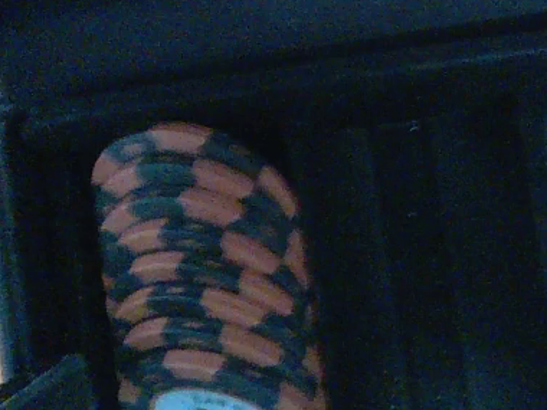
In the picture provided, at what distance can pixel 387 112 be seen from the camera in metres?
0.12

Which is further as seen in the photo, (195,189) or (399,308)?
(399,308)

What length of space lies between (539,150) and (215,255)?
0.07m

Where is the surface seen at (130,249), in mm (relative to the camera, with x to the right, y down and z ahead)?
(-25, 8, 102)

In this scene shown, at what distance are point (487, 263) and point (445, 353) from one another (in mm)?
21

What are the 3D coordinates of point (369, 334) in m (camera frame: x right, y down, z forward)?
(0.021, 0.028, 0.122)

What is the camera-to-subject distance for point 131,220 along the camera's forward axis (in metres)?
0.10

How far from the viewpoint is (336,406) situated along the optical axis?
122mm

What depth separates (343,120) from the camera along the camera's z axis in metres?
0.12

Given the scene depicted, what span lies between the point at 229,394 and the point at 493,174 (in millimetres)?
70

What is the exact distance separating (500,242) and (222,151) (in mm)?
62

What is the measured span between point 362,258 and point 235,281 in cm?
3.4

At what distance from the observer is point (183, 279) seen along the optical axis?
0.10m

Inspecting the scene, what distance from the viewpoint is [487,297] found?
118mm

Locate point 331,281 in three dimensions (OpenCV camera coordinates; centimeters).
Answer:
(1.3, 1.7, 12.2)

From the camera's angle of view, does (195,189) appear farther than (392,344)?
No

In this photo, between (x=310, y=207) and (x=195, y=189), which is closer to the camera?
(x=195, y=189)

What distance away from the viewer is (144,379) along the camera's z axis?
10.1 centimetres

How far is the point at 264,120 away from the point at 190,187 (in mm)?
23

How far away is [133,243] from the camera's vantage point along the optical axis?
0.334ft

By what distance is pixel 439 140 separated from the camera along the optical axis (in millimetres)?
120
